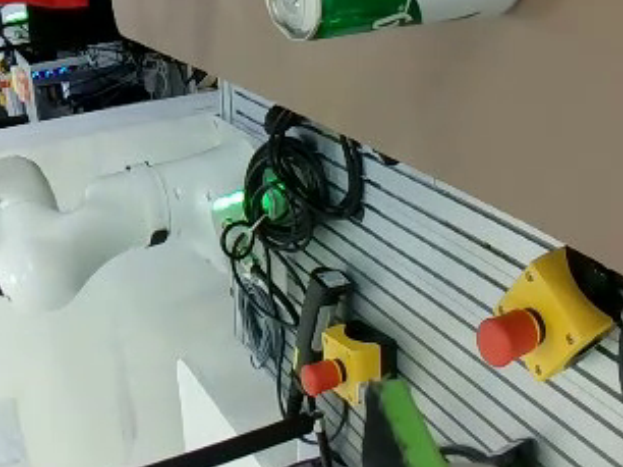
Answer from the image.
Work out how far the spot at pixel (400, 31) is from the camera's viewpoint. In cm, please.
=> It's roughly 47.7 centimeters from the lens.
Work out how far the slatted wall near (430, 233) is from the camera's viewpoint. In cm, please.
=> It's roughly 73.2 centimeters from the lens.
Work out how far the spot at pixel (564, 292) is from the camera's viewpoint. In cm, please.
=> It's roughly 52.3 centimeters from the lens.
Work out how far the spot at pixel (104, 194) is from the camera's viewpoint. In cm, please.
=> It's roughly 97.4 centimeters from the lens.
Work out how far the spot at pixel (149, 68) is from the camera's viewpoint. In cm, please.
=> It's roughly 376.6 centimeters from the lens.
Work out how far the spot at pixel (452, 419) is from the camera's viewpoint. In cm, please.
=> It's roughly 76.5 centimeters from the lens.
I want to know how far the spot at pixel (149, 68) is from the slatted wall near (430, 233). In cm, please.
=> It's about 330.6 centimeters.
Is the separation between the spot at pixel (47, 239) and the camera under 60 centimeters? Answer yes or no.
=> No.
